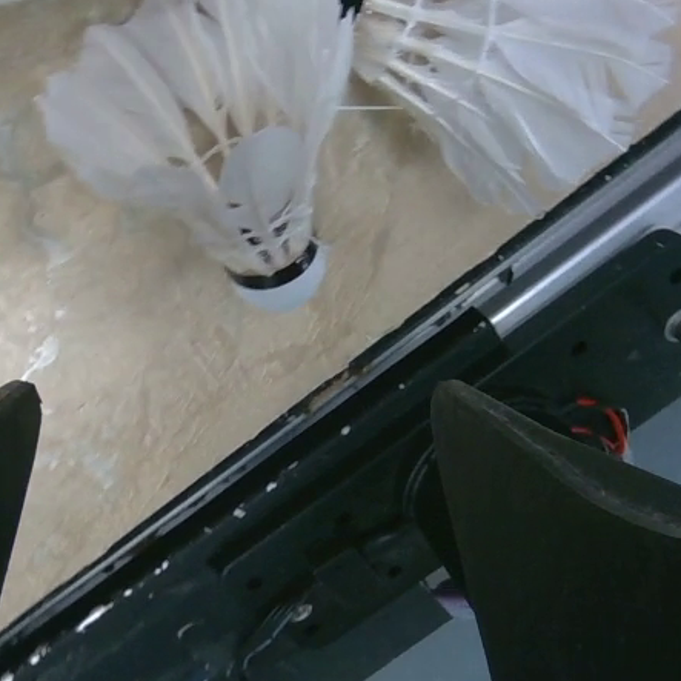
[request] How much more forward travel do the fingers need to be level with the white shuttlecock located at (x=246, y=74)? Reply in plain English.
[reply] Moving straight along its axis, the tool tip reaches the level of the white shuttlecock located at (x=246, y=74) after 6.6 centimeters.
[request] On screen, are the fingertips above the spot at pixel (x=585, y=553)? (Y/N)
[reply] Y.
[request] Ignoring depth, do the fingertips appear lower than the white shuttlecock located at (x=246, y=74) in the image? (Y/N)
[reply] Y.
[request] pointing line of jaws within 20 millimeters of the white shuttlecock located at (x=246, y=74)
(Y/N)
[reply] N.
